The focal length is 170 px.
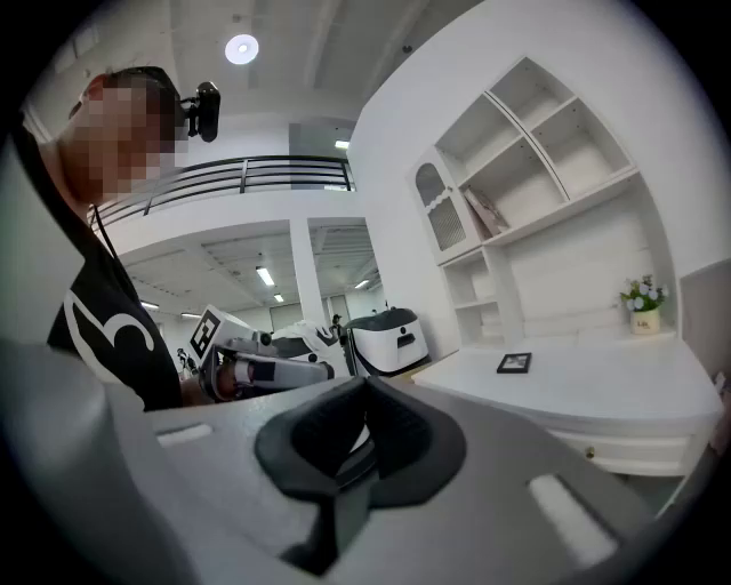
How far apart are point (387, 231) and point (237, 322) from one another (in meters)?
1.822

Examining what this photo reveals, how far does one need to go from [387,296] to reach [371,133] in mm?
2104

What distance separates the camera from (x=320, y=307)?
1.712m

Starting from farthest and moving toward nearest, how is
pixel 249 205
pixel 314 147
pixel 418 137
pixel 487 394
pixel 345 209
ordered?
pixel 314 147
pixel 345 209
pixel 249 205
pixel 418 137
pixel 487 394

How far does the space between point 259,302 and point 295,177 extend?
309.4 cm

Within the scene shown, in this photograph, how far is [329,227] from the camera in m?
2.332

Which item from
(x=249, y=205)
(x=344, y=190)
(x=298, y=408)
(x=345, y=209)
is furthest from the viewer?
(x=344, y=190)

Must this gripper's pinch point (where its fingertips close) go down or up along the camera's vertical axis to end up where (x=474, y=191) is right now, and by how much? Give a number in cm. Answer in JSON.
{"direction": "up", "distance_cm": 57.6}

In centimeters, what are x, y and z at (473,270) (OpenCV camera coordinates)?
(69.4, -14.0, 101.4)

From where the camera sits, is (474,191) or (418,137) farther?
(418,137)

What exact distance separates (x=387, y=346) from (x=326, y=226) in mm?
1845

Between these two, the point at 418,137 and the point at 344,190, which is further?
the point at 344,190

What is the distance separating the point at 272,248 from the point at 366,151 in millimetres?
2030

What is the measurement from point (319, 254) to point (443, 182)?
2752 mm

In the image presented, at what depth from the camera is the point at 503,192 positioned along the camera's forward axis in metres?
0.725

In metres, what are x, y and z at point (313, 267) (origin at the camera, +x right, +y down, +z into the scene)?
(-0.572, -0.254, 1.785)

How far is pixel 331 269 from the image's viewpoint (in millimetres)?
4073

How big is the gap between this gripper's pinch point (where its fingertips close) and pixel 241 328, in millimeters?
174

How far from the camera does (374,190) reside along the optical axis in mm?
1926

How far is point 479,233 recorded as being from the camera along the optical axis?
706 mm

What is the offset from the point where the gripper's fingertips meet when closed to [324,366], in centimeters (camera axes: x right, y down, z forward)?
(-3.3, 1.8, 4.7)

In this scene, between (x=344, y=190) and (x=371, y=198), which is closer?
(x=371, y=198)

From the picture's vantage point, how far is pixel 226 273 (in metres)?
2.638

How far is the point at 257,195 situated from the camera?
5.485 feet

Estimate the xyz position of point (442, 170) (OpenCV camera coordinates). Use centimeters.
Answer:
(41.6, -66.6, 78.8)

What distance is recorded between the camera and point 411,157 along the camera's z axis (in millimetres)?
1292

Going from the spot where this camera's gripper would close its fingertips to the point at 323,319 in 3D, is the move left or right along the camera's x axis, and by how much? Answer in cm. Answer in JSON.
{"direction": "left", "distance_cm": 42.8}
